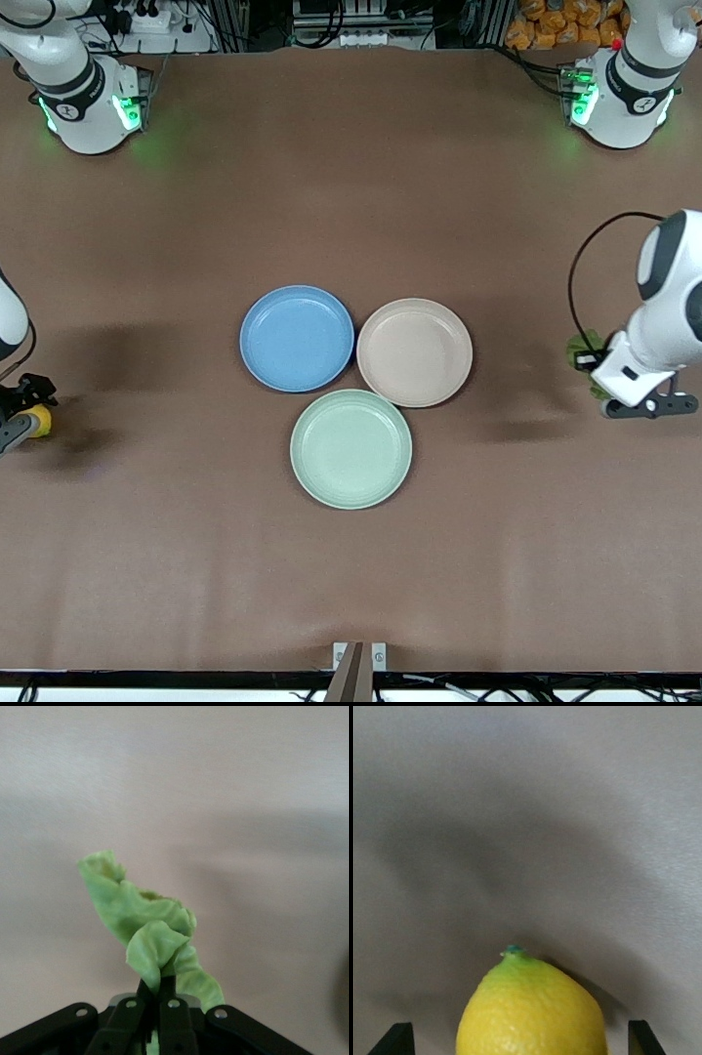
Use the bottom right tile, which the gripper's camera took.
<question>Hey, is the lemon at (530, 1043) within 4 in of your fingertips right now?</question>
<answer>Yes.</answer>
